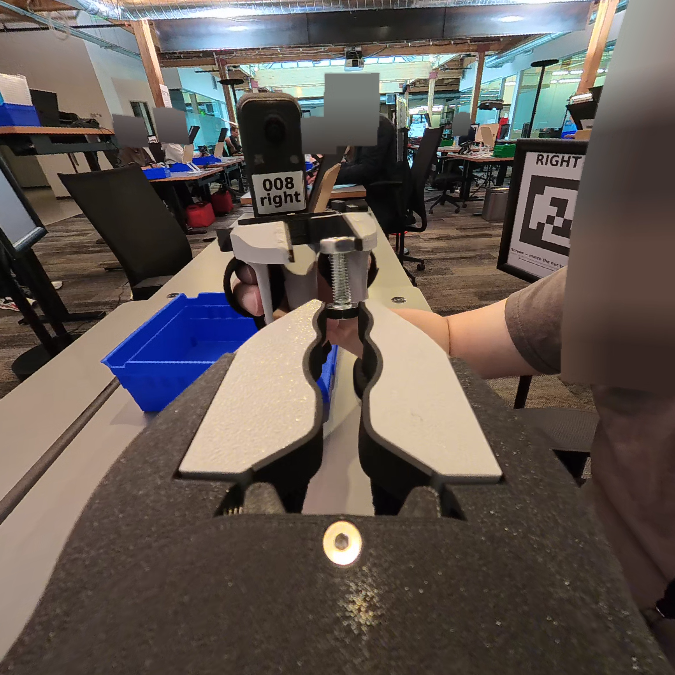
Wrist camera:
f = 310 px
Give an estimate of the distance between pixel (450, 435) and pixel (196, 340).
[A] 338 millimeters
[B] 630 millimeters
[B] 630 millimeters
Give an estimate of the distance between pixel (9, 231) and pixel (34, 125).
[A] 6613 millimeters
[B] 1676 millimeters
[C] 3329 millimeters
[B] 1676 millimeters
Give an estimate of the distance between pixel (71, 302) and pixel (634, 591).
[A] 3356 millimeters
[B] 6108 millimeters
[A] 3356 millimeters
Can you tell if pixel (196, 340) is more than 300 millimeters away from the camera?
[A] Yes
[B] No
[A] Yes
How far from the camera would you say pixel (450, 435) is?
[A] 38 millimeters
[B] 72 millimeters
[B] 72 millimeters
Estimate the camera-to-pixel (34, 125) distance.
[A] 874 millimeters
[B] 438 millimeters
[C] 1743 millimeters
[C] 1743 millimeters
